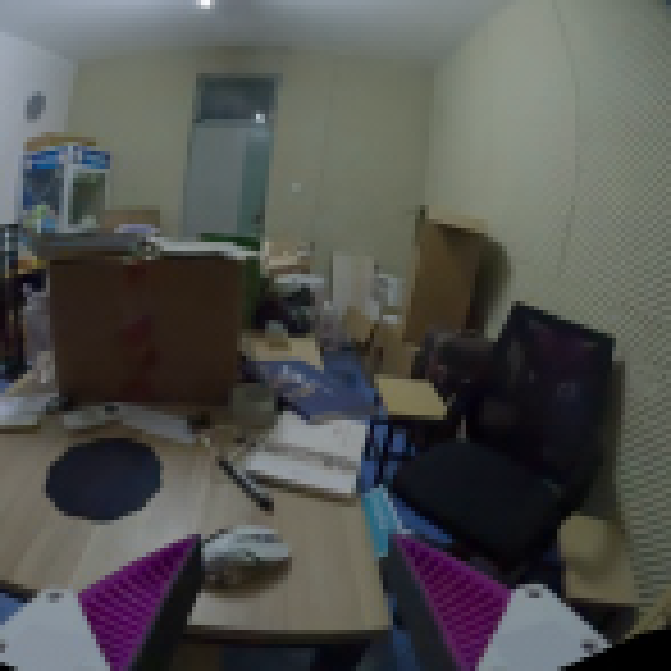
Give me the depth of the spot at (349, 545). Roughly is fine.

~0.49 meters

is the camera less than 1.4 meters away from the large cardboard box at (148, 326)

yes

